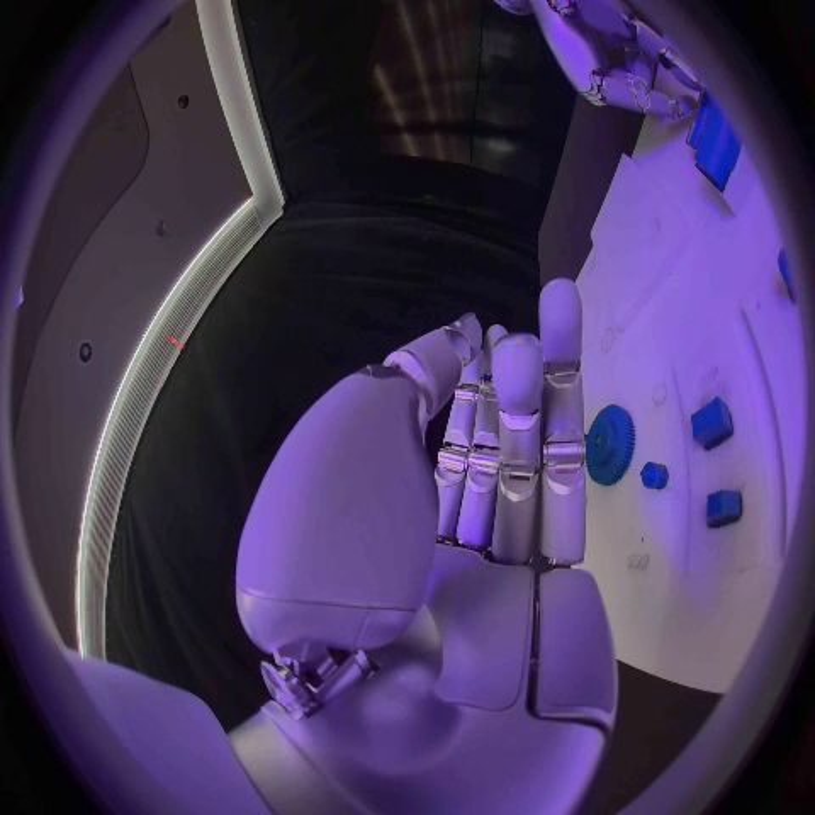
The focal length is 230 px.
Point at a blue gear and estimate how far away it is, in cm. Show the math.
Pixel: (610, 445)
Endpoints: (610, 404), (610, 484)
Size in the image = 484 - 404 = 80 px
Actual size ≈ 5.8 cm
Distance = focal length × actual size / size in the image = 230 × 5.8 / 80 = 16.7 cm
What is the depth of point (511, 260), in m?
0.868
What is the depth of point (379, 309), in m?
0.857
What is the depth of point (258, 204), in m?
1.284
